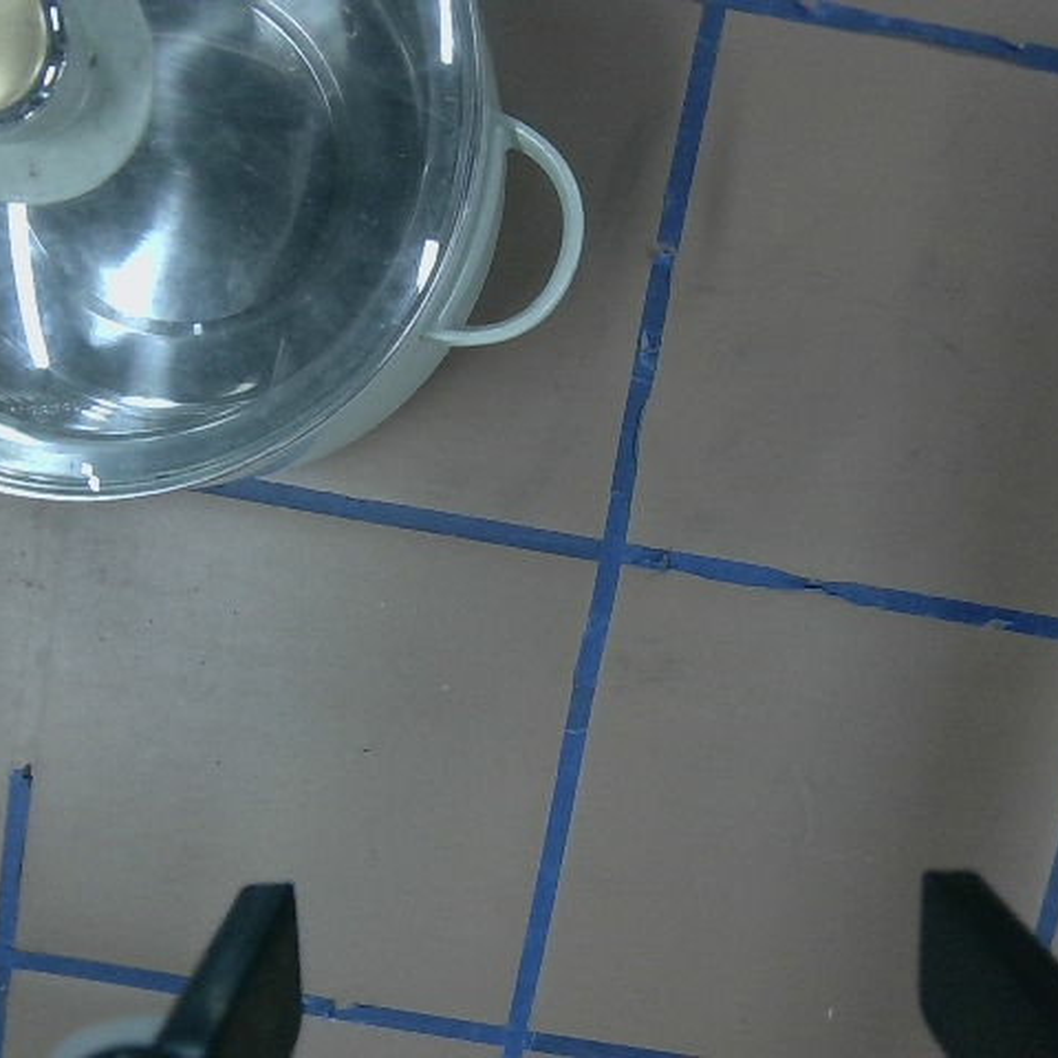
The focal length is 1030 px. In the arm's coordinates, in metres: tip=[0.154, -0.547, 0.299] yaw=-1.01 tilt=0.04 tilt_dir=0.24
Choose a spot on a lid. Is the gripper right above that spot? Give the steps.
Lid: pixel (234, 285)
Going straight down, the gripper lands at: (547, 611)
Error right in the image ≈ -0.111 m
Error up in the image ≈ 0.133 m
Image right, in the arm's axes = (cos(yaw), sin(yaw)) = (cos(-1.01), sin(-1.01)) = (0.532, -0.847)
Image up, in the arm's axes = (-sin(yaw), cos(yaw)) = (0.847, 0.532)
Move = error right * image right + error up * image up = -0.111 * (0.532, -0.847) + 0.133 * (0.847, 0.532) = (0.054, 0.165) m
Goal = tip + move = (0.154, -0.547) + (0.054, 0.165) = (0.208, -0.382) m
Length of the move = sqrt(0.054^2 + 0.165^2) = 0.174 m
Lined up (within 0.02 m)? 0.174 >= 0.02, so no
